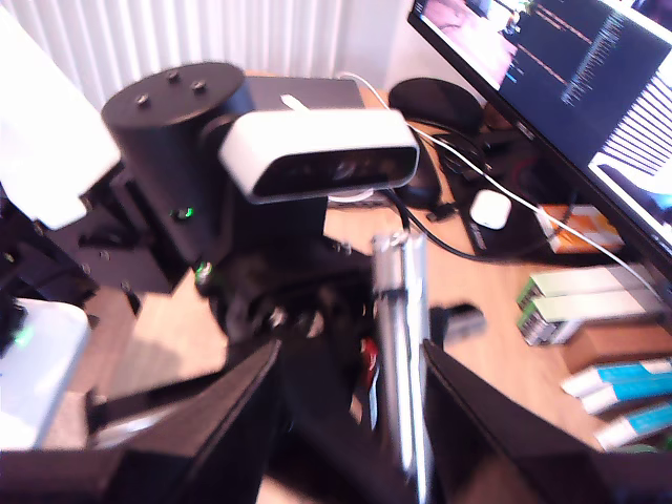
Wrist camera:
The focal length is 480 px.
Report the depth value at the spot at pixel (64,173).
Answer:
Roughly 0.232 m.
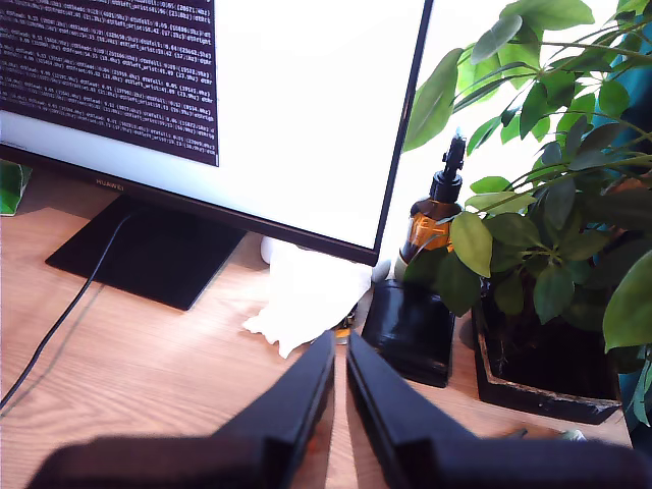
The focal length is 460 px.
Report the depth value at the table at (154,368).
Answer:
Roughly 0.447 m.
